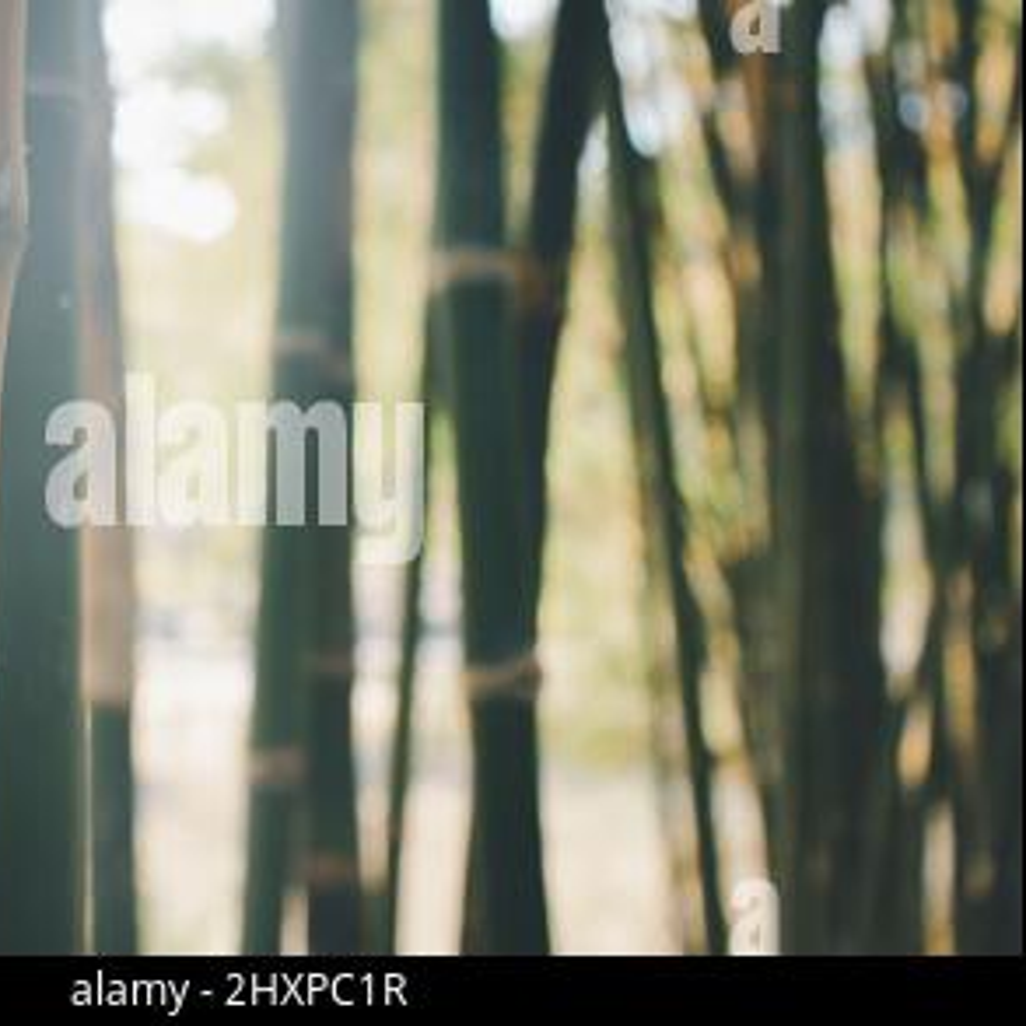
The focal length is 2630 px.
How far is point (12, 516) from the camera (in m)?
2.65
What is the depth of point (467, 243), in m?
3.06
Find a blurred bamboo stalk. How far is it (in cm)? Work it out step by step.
Position in the image: (663, 498)
Edges: (607, 64), (719, 954)
Apparent span = √((719 - 607)² + (954 - 64)²) = 897 px
Physical span ≈ 115.0 cm
Distance = focal length × physical span / apparent span = 2630 × 115.0 / 897 = 337.2 cm
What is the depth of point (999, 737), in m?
4.12
